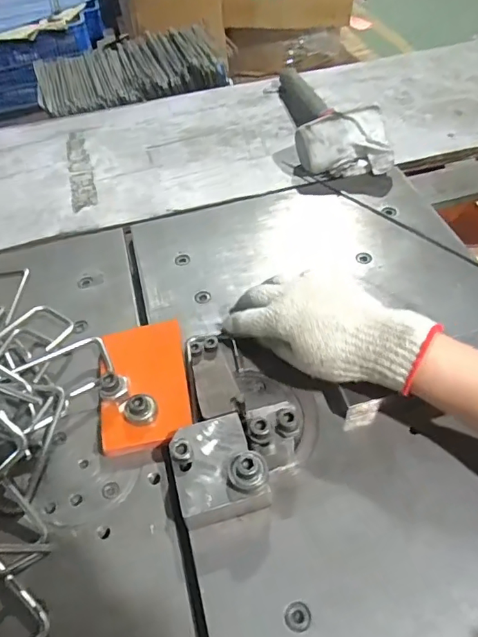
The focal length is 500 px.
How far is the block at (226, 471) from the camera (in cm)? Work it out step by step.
Edge pixels: (203, 421), (232, 518)
Physical size ≈ 7.7 cm
Size in the image = √((232 − 203)² + (518 − 421)²) = 101 px
Distance = focal length × physical size / size in the image = 500 × 7.7 / 101 = 38.1 cm
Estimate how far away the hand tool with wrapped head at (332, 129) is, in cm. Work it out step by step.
Edge pixels: (280, 73), (391, 169)
Physical size ≈ 20.6 cm
Size in the image = √((391 − 280)² + (169 − 73)²) = 147 px
Distance = focal length × physical size / size in the image = 500 × 20.6 / 147 = 70.1 cm
